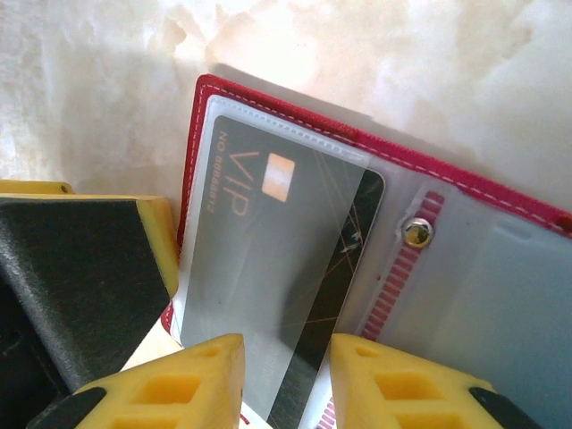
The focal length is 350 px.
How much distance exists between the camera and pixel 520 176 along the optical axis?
6.7 cm

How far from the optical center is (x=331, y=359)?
92 millimetres

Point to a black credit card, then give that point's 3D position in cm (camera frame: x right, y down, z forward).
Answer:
[259,232], at (-0.8, 0.4, 10.4)

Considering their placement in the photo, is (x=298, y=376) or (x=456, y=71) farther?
(x=298, y=376)

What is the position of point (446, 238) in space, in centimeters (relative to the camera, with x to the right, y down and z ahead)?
(3.5, 0.4, 7.7)

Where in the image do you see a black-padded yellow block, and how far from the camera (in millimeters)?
[81, 286], 90 millimeters

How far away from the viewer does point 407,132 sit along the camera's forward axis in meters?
0.080

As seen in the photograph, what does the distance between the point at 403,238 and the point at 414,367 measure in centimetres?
2.8

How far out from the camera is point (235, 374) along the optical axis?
0.080 metres

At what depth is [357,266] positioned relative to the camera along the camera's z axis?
8.8 centimetres

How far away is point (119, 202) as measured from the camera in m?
0.098

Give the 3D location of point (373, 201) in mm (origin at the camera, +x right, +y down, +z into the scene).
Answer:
(20, -4, 83)

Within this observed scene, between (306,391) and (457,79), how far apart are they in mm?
92

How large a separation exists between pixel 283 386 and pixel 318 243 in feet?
0.163

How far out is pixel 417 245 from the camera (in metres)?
0.080

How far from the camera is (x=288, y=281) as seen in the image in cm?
10.1

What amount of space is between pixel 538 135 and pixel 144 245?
0.101m

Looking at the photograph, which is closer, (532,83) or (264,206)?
(532,83)
